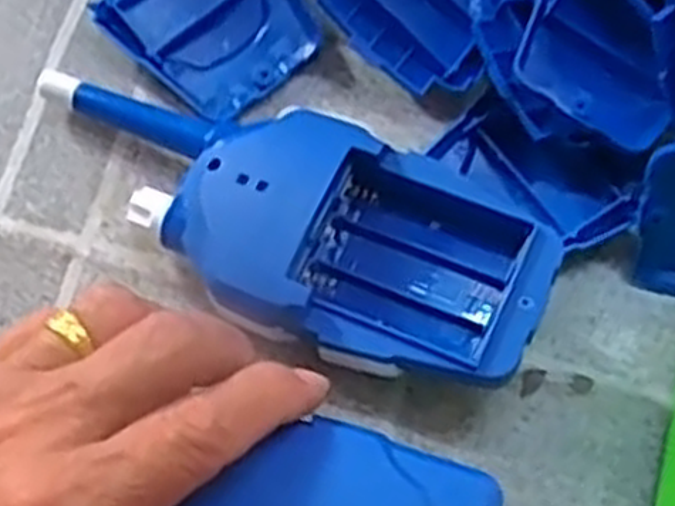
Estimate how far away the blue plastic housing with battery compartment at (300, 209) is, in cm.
30.6
